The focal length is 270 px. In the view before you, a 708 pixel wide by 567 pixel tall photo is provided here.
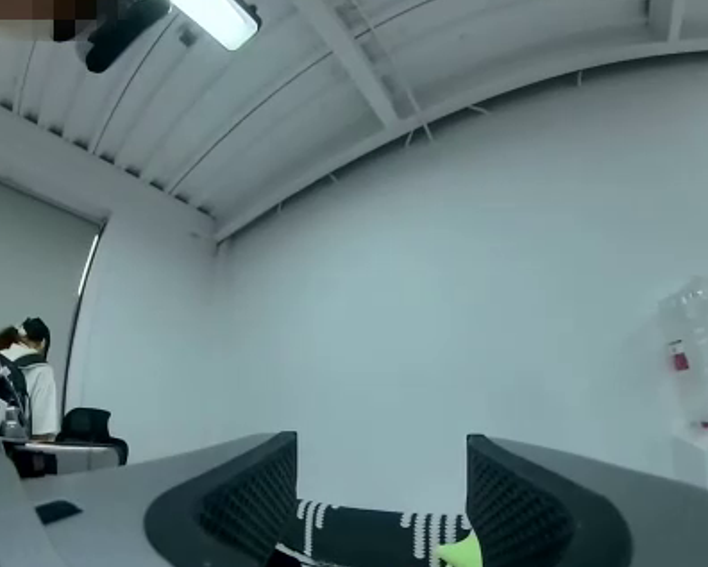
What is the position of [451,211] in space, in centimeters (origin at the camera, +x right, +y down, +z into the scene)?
(50.2, -37.9, 134.3)

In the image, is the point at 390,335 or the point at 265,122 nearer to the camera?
the point at 390,335

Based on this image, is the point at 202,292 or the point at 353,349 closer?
the point at 353,349

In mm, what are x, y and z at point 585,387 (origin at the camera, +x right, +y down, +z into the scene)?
(864, 375, 766)

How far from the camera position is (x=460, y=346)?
1099 mm

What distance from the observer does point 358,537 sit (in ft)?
3.00

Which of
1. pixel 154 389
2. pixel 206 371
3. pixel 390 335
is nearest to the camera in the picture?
pixel 390 335

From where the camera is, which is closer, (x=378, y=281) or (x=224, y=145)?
(x=378, y=281)

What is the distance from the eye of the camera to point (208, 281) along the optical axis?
2.22 meters

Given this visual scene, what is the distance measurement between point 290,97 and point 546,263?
164.9 cm

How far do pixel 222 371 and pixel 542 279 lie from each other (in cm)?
219.6

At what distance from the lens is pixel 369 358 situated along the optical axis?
4.328 feet

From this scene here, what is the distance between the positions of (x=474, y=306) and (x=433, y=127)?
1.22 metres

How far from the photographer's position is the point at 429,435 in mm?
1029

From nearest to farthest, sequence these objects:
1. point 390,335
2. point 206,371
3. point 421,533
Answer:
point 421,533
point 390,335
point 206,371

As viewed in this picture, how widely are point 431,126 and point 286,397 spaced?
195.3 cm

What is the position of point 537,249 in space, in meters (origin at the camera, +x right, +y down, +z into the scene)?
(0.799, -0.162, 1.042)

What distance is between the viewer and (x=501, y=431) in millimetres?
882

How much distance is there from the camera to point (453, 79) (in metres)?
1.35

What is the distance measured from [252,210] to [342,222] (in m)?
0.82

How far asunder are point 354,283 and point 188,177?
1.61 m

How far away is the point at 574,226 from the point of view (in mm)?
973

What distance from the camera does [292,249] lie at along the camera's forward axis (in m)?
1.94
